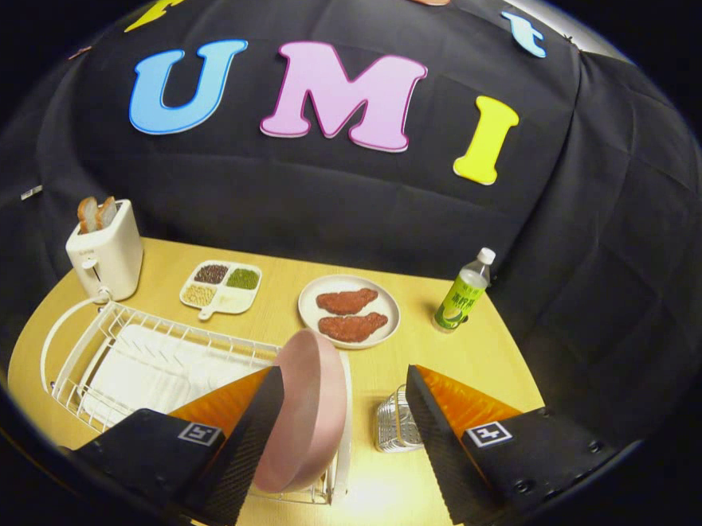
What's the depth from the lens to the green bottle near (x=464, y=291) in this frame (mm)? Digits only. 444
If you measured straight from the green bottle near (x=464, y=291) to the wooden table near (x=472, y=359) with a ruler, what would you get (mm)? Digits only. 168
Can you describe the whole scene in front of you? A light wooden table stands against a black cloth backdrop decorated with big colourful letters. On it are a toaster with bread, a small divided dish, a plate with two pieces of meat, a bottle, a wire rack and a small metal basket. A pink bowl sits at the rack, close to the gripper's fingers.
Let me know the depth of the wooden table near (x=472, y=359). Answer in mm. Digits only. 454
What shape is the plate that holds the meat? Round
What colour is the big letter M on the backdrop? The letter M is pink.
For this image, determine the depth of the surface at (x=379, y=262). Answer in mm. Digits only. 769
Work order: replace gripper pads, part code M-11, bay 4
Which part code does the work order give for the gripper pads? The part code for the gripper pads is M-11.
